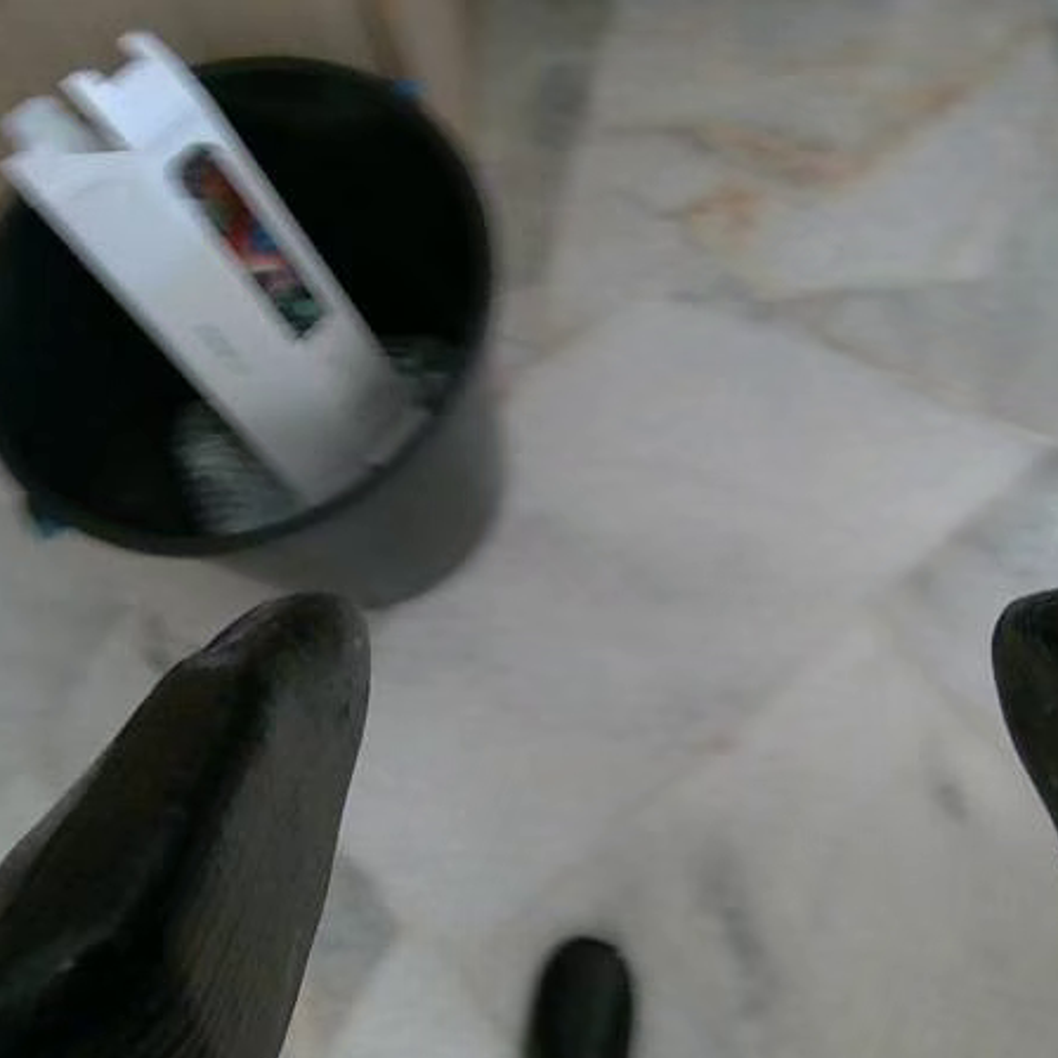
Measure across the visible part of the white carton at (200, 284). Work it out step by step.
True span ≈ 11.5 cm
Endpoints: (147, 332), (287, 209)
Span in the image = √((287 − 147)² + (332 − 209)²) = 186 px
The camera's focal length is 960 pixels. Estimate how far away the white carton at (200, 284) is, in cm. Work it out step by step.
Distance = focal length × true span ÷ span in the image = 960 × 11.5 ÷ 186 = 59.4 cm
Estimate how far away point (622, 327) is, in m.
0.804
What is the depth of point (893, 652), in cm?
70.7
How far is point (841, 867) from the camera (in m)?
0.676
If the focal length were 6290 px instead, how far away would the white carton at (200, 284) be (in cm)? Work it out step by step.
Distance = focal length × true span ÷ span in the image = 6290 × 11.5 ÷ 186 = 388.9 cm
